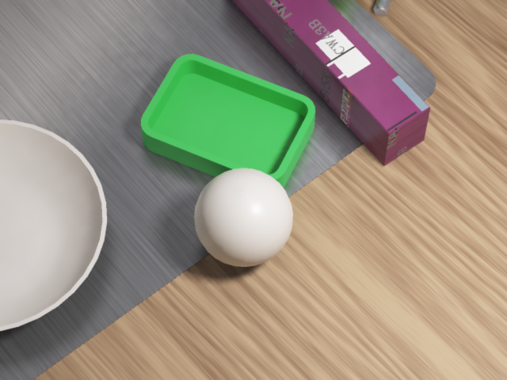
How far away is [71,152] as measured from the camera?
3.323 ft

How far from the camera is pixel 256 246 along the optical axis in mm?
956

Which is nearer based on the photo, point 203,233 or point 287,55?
point 203,233

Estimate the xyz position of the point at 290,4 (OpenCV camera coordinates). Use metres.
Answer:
(0.027, -0.135, 1.059)

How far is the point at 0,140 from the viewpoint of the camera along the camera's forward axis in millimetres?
1028

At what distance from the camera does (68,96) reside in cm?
107.1

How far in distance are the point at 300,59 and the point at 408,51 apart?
8.7cm

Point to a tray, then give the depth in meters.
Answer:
(226,120), 1.057 meters

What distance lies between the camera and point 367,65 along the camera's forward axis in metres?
1.032

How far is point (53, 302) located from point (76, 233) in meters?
0.062

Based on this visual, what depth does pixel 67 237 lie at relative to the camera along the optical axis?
39.52 inches

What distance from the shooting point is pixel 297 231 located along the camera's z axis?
1016 mm

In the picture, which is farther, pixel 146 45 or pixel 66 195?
pixel 146 45

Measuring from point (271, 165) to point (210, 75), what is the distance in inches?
3.42

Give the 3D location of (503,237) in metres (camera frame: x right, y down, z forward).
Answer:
(0.174, 0.033, 1.014)

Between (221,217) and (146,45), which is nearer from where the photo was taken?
(221,217)

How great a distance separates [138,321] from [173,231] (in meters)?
0.072

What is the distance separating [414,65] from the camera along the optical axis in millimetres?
1086
